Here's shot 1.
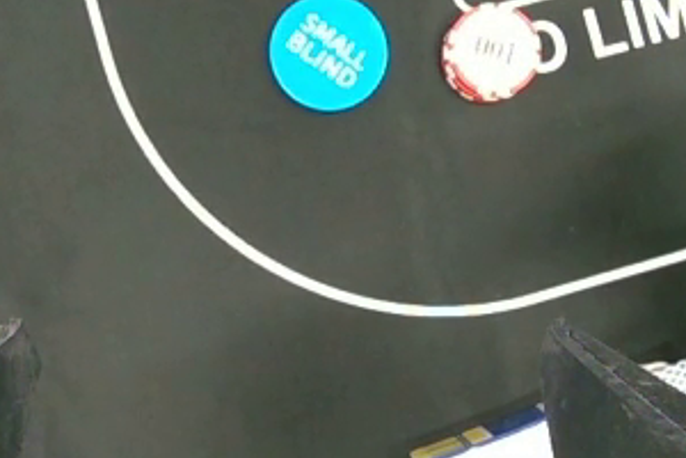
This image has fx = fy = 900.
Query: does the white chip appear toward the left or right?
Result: right
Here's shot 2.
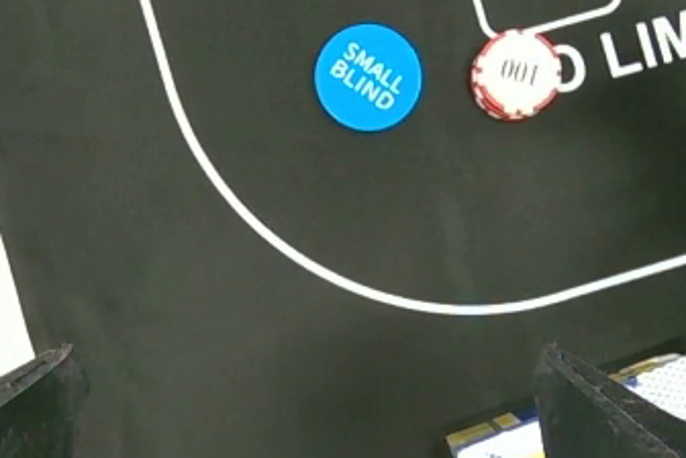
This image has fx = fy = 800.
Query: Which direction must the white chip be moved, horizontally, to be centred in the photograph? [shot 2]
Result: left
